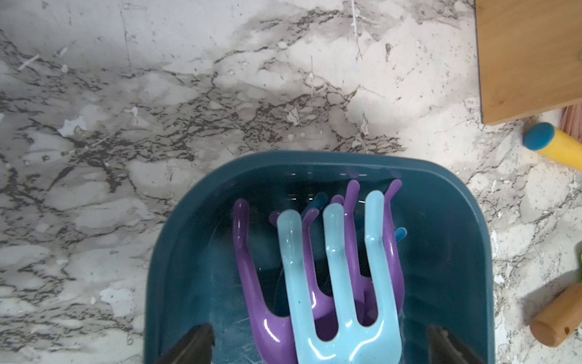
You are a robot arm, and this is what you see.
(1) depth from camera for the light blue fork at x=339, y=316
[inches] A rough figure will do. Don't use digits.
Solution: Five inches
(2) how far away is the point at x=333, y=135 from the point at x=293, y=247
[inches] A rough figure will do. Don't use digits.
Solution: Four inches
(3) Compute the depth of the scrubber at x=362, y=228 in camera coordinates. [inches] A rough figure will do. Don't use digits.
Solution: Not in frame
